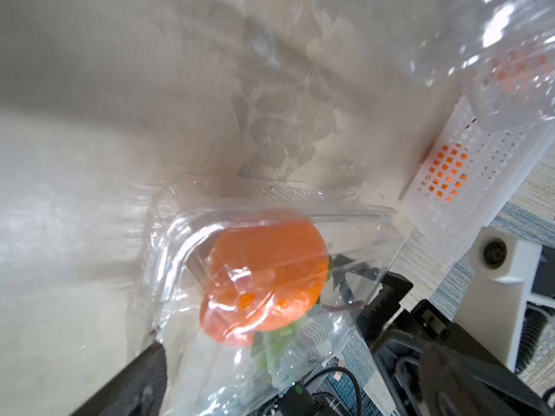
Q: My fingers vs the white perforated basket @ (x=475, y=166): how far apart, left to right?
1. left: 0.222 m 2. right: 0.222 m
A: 2
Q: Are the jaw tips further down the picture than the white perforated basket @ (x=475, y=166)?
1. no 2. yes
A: 2
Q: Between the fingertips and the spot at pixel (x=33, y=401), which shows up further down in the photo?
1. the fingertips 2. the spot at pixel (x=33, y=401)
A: 2
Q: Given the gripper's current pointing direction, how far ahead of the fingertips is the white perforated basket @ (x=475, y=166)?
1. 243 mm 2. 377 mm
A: 1
